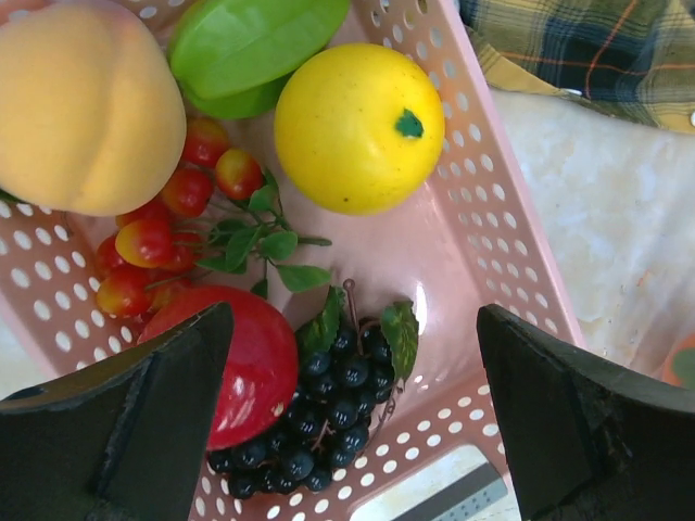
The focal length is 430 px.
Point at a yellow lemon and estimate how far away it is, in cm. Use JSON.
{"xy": [361, 113], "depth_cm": 17.4}
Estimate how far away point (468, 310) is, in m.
0.277
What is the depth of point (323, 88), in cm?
17.6
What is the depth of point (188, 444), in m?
0.112
